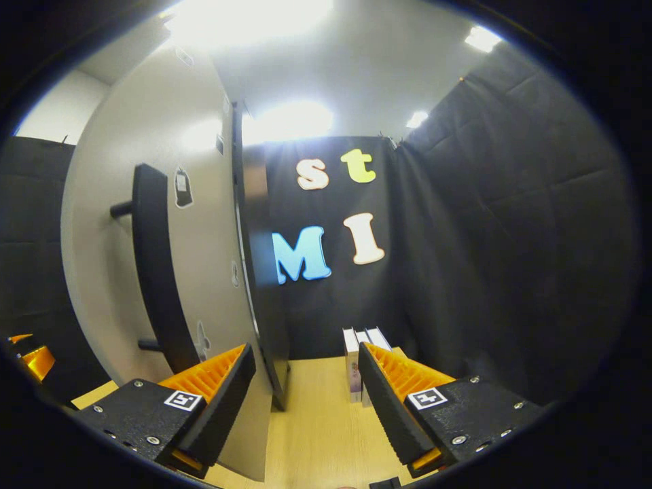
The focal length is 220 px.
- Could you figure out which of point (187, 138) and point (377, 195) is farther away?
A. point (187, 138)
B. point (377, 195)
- B. point (377, 195)
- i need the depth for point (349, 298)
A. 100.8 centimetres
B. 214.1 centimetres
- A. 100.8 centimetres
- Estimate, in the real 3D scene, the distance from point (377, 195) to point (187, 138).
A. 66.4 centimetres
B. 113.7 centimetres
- B. 113.7 centimetres
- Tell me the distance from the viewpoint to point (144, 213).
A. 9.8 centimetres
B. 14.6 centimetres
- A. 9.8 centimetres
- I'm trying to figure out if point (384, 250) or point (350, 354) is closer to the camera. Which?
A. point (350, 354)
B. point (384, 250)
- A. point (350, 354)
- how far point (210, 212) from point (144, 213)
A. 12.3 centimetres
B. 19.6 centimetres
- B. 19.6 centimetres
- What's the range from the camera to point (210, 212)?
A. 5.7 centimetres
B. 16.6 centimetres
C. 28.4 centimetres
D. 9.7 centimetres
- C. 28.4 centimetres
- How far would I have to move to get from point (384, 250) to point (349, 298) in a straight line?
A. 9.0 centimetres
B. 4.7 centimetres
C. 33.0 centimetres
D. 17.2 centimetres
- C. 33.0 centimetres
